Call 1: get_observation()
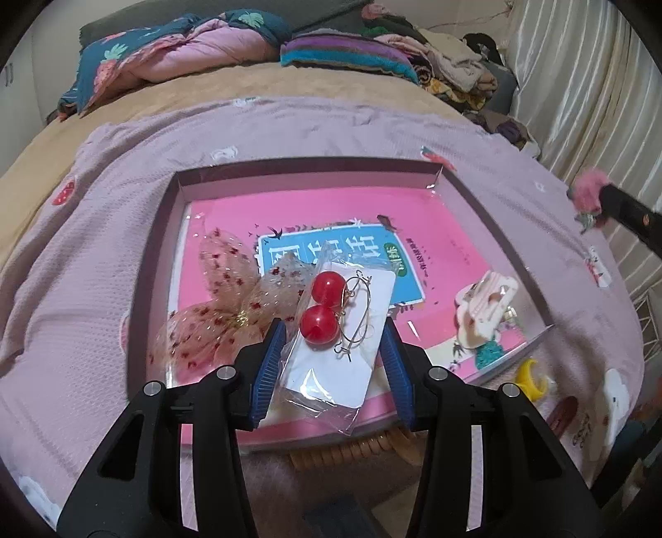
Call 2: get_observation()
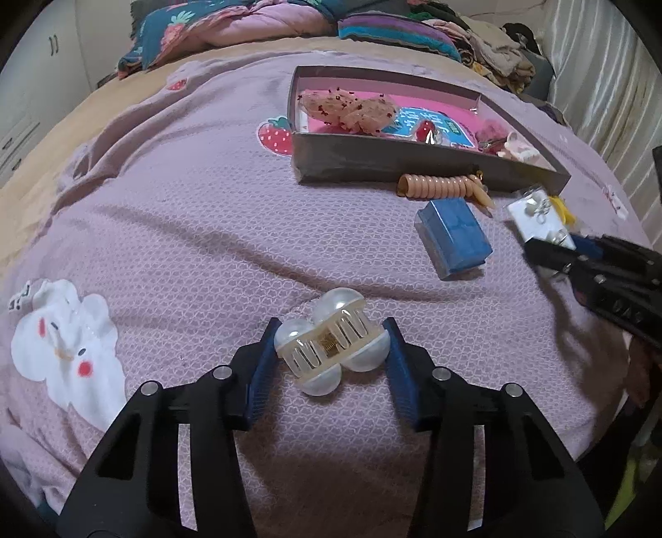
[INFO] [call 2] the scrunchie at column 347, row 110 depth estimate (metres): 0.193
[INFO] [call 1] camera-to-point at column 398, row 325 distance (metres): 0.175
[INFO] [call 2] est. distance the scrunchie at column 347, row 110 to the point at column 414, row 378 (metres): 0.209
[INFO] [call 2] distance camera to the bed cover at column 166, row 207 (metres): 0.151
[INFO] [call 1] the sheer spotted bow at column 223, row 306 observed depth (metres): 0.137
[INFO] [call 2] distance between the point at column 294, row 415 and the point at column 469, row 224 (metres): 0.135
